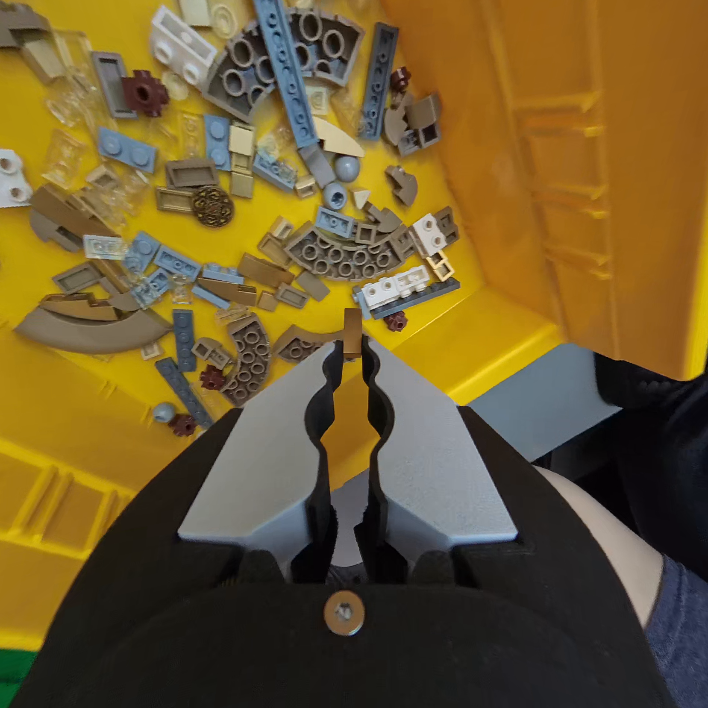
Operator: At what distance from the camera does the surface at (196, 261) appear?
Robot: About 0.147 meters.
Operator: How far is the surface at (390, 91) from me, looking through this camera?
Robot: About 0.134 meters.
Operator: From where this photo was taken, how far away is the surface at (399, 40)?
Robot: About 0.125 meters.
